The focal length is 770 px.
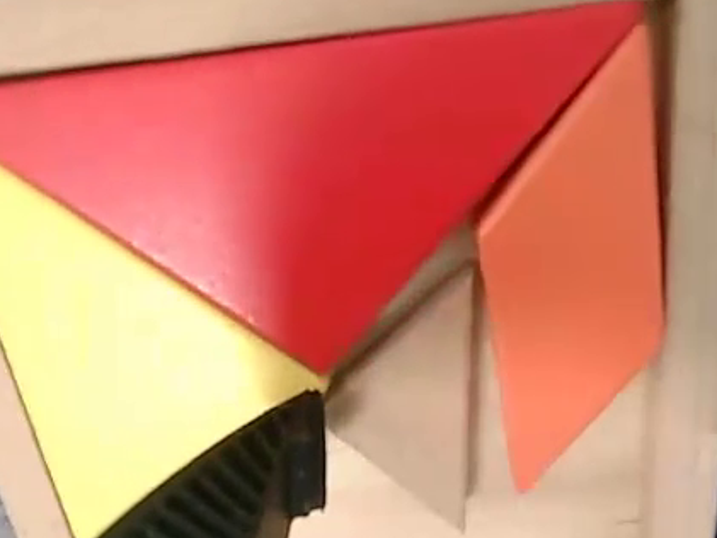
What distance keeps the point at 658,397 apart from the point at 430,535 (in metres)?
0.050

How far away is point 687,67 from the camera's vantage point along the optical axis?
104mm

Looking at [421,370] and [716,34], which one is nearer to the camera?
[716,34]

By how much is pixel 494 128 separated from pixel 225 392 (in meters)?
0.061

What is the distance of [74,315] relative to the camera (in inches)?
4.88

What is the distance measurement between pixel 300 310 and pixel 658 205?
54 millimetres

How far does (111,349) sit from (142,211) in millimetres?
27

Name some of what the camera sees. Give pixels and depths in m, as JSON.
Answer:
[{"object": "wood-coloured triangle", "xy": [423, 402], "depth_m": 0.129}, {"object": "yellow triangle", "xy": [101, 351], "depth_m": 0.126}, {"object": "orange parallelogram", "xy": [576, 266], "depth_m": 0.114}, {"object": "red triangle", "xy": [288, 179], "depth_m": 0.109}]

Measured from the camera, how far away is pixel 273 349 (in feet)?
0.403

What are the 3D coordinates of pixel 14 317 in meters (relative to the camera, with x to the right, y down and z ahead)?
(-0.055, 0.008, 0.125)

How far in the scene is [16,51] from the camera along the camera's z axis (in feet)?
0.347

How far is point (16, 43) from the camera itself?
10.5cm

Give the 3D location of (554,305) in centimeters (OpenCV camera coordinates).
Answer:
(3.0, 0.6, 11.7)

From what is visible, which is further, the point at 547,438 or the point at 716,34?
the point at 547,438

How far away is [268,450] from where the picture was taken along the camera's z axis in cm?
10.9

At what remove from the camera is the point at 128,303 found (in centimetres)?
12.2

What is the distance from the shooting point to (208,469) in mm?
103
